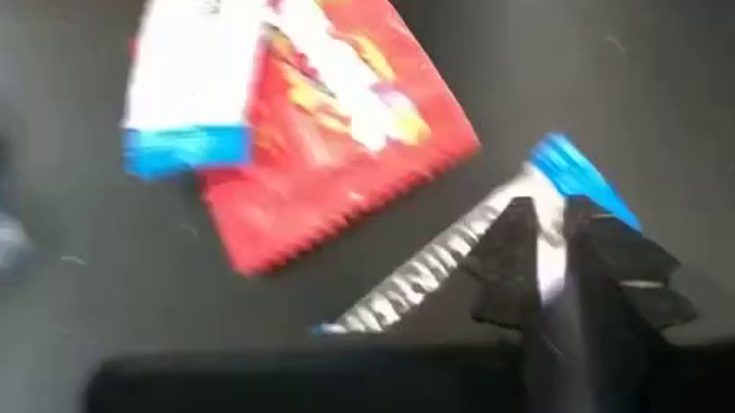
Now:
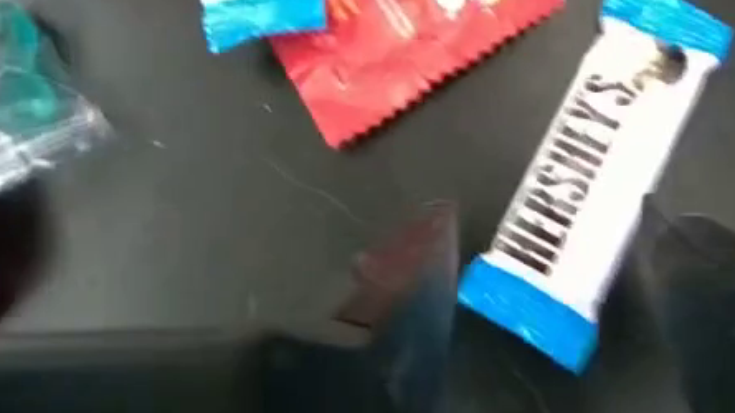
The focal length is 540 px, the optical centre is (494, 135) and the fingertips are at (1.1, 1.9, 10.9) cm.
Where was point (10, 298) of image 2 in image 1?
out of view
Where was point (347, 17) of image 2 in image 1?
[273, 149]
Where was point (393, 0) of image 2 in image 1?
[318, 135]
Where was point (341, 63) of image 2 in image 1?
[262, 192]
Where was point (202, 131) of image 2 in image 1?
[121, 250]
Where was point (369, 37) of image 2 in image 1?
[291, 168]
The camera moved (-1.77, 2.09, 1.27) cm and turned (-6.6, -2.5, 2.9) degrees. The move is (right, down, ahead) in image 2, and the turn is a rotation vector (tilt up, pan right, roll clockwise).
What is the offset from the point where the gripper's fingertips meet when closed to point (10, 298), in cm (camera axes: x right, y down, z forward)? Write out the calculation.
In image 1: out of view, so can't triangulate
Depth: about 13.9 cm
Right of the camera = (x - centre x) * depth / focal length = (10 - 494) * 13.9 / 540 = -12.5 cm
Down from the camera = (y - centre y) * depth / focal length = (298 - 135) * 13.9 / 540 = 4.2 cm
Offset = (right, down, depth) - fingertips = (-12.5, 4.2, 13.9) - (1.1, 1.9, 10.9) = (-13.6, 2.3, 3.0) cm
Is that point where the fingertips would close? no
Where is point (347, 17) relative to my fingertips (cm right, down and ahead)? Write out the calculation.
In image 1: (273, 149)
Lens distortion: small
Without the rotation = (273, 149) rotated by (6.6, 2.5, -2.9) degrees = (299, 97)
Shift in y = 97 - 17 = 80 px
Pixels from centre = 97 - 135 = -38 px
Depth = (focal length * move down - pixels from centre * move ahead) / shift = (540 * 2.09 - (-38) * 1.27) / 80 = (1128.6 - (-48.26)) / 80 = 1176.86 / 80 = 14.7 cm
Right of the camera = (x - centre x) * depth / focal length = (347 - 494) * 14.7 / 540 = -4.0 cm
Down from the camera = (y - centre y) * depth / focal length = (17 - 135) * 14.7 / 540 = -3.2 cm
Offset = (right, down, depth) - fingertips = (-4.0, -3.2, 14.7) - (1.1, 1.9, 10.9) = (-5.1, -5.1, 3.8) cm
Is that point where the fingertips would close? no
